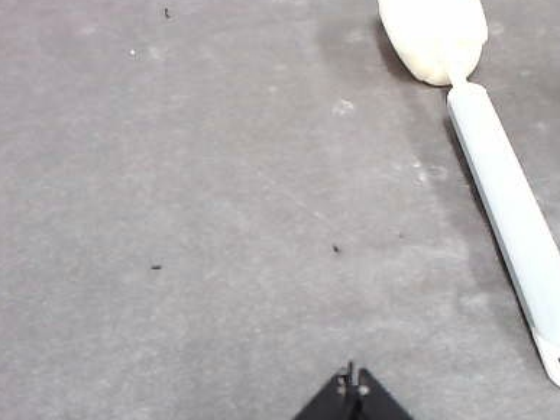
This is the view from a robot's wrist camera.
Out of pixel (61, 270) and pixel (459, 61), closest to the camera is pixel (61, 270).
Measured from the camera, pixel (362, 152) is 32.0 centimeters away.
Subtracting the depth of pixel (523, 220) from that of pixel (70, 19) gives 22.0 centimeters.
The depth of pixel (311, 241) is 27.4 centimeters.
